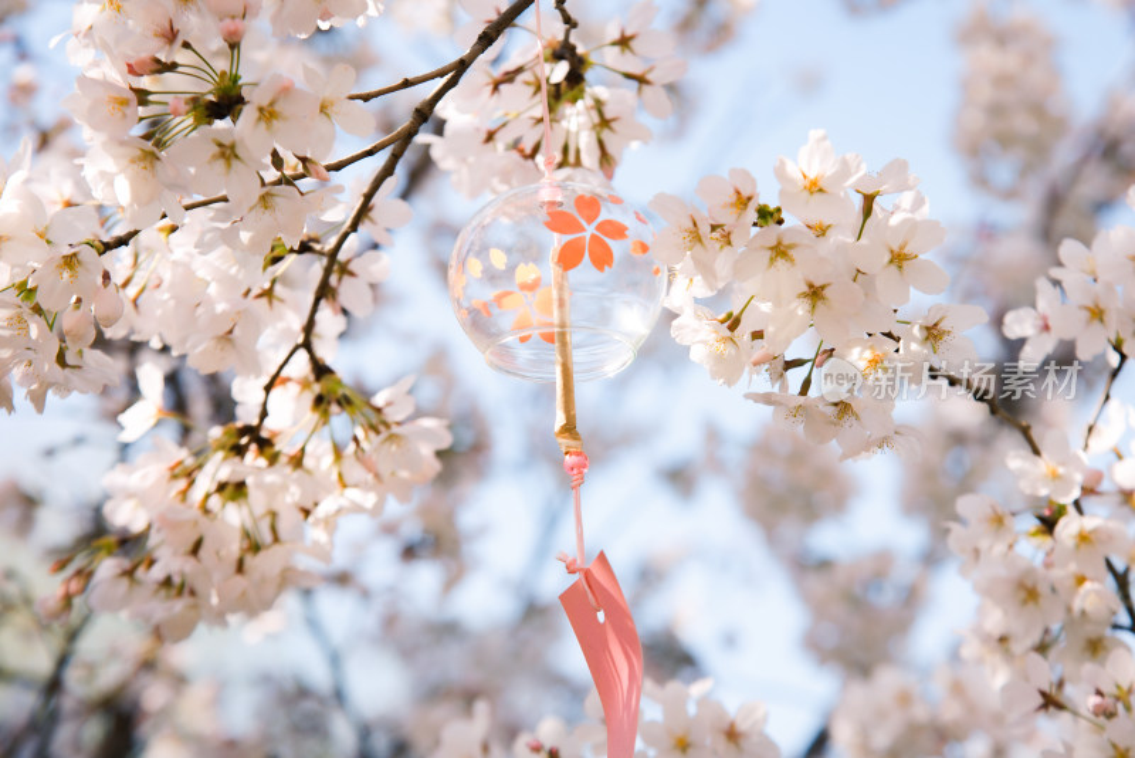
> Does the transparent glass bell near (585, 278) surpass 4.2 cm in width? Yes or no?
Yes
> how wide is the cherry blossom flower near (817, 180), more than 7 cm? Yes or no?
No
> What's the distance from my viewpoint to the cherry blossom flower near (817, 180) (cm)?
49.6 cm
> Guess how far the transparent glass bell near (585, 278) is from the lens. Answer in cm.
53.3 cm
> Report the depth value at the pink hanging cord near (579, 561). Answer in cm.
52.7 cm
